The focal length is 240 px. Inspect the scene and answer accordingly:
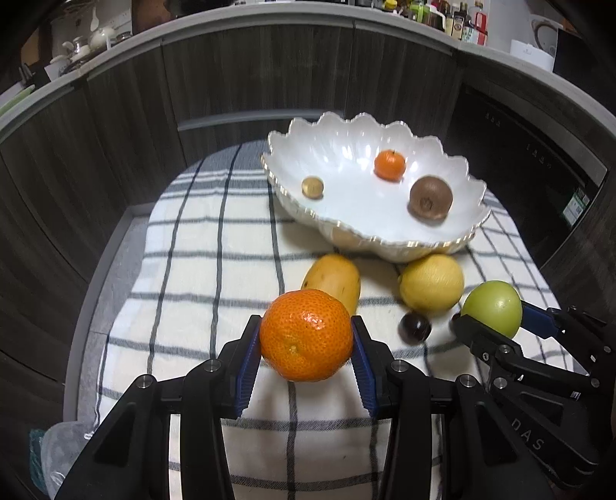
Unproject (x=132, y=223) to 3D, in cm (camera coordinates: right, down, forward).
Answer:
(-85.8, -18.7, 93.5)

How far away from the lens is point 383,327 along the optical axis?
19.6 cm

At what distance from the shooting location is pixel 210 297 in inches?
8.07

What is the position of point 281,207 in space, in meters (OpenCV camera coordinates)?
(-0.029, -0.066, 0.285)

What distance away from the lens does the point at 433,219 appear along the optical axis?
25.4cm

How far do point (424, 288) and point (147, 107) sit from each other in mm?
923

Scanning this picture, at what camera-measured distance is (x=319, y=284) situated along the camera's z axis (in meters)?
0.183

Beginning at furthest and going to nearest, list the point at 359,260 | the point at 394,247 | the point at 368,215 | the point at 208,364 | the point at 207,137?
the point at 207,137 > the point at 368,215 > the point at 359,260 > the point at 394,247 > the point at 208,364

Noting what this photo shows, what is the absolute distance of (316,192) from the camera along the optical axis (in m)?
0.274

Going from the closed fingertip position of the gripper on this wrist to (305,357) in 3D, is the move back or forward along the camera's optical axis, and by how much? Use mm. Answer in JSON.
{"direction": "back", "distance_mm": 39}

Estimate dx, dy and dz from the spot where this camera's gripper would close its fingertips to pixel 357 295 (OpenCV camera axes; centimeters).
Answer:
(4.2, -0.7, 5.8)

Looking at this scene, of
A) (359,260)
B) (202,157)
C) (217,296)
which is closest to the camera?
(217,296)

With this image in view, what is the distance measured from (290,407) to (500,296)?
0.166 meters

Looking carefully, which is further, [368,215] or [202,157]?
[202,157]

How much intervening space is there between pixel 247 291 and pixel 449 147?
876 mm

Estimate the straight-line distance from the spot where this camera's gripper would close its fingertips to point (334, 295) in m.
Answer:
0.054

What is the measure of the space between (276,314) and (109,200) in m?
1.076

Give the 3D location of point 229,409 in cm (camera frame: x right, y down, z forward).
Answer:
(-2.4, 4.6, 6.1)

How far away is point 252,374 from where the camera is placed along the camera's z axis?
3.46 inches

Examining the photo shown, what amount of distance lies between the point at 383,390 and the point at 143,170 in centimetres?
105.3

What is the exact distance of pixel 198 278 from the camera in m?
0.217

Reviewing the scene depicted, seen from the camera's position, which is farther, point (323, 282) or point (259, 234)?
point (259, 234)

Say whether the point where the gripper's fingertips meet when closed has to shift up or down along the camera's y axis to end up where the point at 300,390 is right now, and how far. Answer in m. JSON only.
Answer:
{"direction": "down", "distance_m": 0.063}

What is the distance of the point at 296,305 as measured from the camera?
100 millimetres

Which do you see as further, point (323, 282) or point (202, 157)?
point (202, 157)

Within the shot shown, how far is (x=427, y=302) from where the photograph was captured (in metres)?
0.176

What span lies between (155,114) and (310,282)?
0.837 metres
